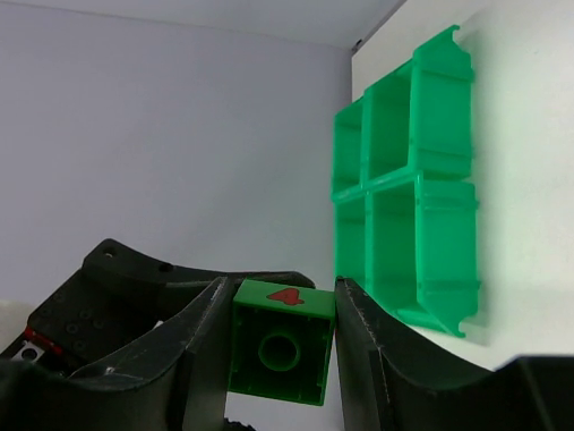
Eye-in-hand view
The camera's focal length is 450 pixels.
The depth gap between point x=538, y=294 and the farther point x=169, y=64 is 38 cm.
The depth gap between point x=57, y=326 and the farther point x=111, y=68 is 56 cm.
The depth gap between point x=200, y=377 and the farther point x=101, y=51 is 67 cm.
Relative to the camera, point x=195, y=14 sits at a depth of 77 cm.
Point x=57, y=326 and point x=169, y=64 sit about 67 cm from each other.
